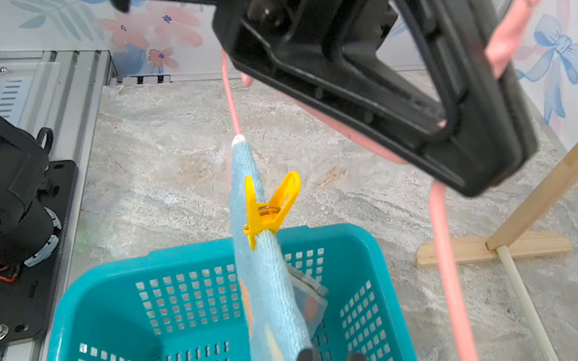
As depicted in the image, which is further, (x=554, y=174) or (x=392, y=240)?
(x=392, y=240)

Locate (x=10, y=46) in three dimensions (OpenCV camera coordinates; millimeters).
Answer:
(-409, -191, 626)

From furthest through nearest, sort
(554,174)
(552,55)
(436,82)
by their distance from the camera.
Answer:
(552,55) → (554,174) → (436,82)

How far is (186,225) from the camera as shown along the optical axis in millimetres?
481

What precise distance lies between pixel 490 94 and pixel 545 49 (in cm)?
72.0

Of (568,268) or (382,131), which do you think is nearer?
(382,131)

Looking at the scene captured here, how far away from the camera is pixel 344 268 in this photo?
380 millimetres

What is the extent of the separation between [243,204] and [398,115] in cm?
14.4

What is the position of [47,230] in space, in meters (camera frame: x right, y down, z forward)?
(-0.244, 0.046, 0.439)

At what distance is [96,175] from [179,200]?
0.11 meters

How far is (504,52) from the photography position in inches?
2.64

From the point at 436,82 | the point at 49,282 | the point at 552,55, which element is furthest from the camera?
the point at 552,55

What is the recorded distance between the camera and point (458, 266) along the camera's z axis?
0.46 metres

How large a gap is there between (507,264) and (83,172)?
1.782ft

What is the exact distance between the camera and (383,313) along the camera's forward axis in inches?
12.91

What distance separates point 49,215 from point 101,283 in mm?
171

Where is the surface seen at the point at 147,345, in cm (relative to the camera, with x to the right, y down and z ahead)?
(-13.0, 14.6, 39.5)

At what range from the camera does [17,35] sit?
2.008 ft

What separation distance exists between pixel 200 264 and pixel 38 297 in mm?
190

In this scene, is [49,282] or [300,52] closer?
[300,52]

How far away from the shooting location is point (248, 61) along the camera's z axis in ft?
0.36

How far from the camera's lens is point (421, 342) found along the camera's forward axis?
0.41 m

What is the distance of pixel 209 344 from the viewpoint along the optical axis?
15.94 inches
